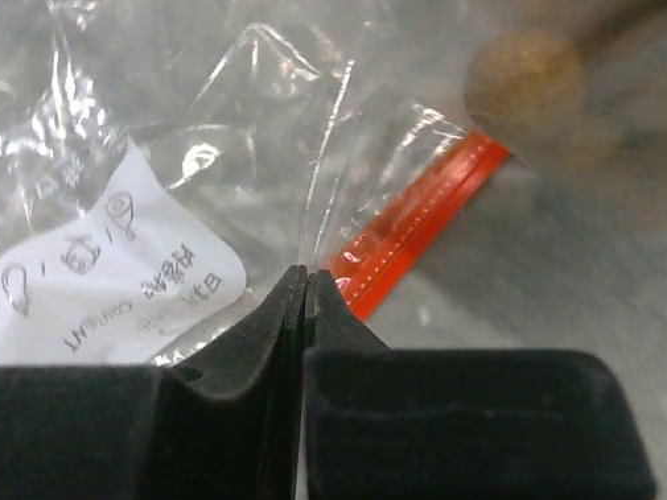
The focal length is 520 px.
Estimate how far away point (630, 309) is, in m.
0.164
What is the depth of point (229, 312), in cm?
15.7
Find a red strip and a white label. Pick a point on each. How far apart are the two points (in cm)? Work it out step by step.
Red strip: at (419, 220), depth: about 15.9 cm
White label: at (82, 286), depth: about 15.3 cm
Difference across the image: about 10.2 cm
Depth difference = 15.9 - 15.3 = 0.6 cm
Total distance = sqrt(difference across the image^2 + depth difference^2) = sqrt(10.2^2 + 0.6^2) = 10.2 cm
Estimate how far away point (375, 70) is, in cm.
16.3
